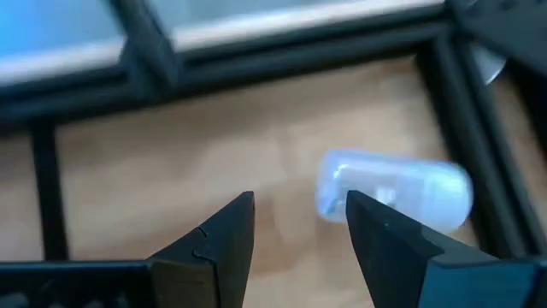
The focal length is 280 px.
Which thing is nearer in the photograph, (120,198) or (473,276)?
(473,276)

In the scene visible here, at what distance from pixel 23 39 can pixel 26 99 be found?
0.05 m

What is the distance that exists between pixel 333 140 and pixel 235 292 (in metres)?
0.10

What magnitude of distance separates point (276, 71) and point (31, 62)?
0.445ft

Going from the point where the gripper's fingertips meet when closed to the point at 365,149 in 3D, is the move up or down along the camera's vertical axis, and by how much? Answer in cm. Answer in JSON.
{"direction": "up", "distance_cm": 2.1}

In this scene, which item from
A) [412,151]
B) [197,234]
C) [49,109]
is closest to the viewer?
[197,234]

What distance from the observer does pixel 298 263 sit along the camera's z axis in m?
0.14

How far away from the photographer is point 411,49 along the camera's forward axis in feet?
0.50

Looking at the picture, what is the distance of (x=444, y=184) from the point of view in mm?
132

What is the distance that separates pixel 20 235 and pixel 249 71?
0.467 ft

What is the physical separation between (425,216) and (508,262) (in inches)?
3.99

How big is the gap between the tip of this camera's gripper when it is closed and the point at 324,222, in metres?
0.04

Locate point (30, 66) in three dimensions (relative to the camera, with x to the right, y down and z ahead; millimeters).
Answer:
(-137, -48, 150)

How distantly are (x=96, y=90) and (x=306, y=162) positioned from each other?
0.359 feet

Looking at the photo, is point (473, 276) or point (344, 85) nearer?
point (473, 276)

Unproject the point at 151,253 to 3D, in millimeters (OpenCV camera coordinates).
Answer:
(-65, 51, 141)

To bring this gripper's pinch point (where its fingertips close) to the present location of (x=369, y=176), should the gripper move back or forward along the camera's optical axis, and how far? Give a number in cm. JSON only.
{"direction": "forward", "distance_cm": 2.7}

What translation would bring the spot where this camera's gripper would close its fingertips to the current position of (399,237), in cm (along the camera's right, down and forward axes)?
(1.9, 0.2, -4.1)

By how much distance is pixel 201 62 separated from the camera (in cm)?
13.5

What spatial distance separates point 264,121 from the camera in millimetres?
153

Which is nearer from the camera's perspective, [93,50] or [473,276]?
[473,276]

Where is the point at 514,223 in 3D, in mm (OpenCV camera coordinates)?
(114, 34, 133)

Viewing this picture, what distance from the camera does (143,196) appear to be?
0.15 m

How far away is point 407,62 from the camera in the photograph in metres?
0.16

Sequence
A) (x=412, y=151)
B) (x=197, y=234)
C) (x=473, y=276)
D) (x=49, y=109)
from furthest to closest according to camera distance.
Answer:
(x=412, y=151) → (x=49, y=109) → (x=197, y=234) → (x=473, y=276)

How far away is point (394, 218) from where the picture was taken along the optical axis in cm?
7.9

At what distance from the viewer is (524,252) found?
0.13 metres
